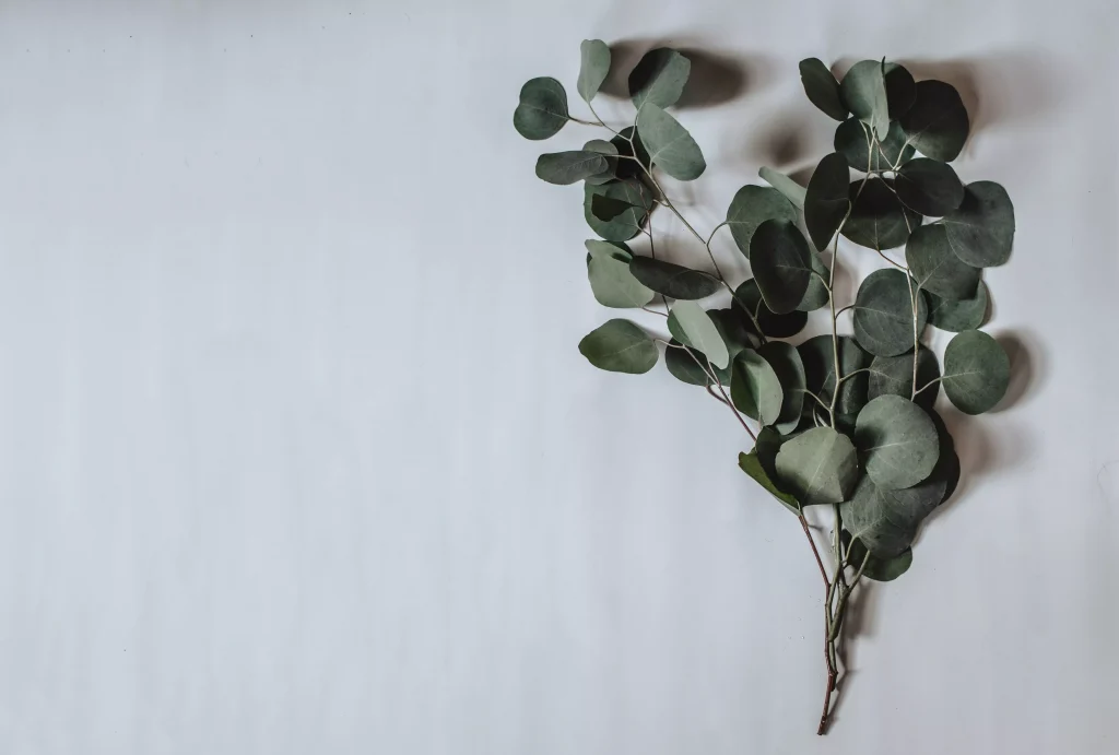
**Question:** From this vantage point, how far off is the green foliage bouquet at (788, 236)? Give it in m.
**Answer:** 0.555 metres

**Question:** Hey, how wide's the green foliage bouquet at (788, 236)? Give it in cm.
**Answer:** 26.0 centimetres

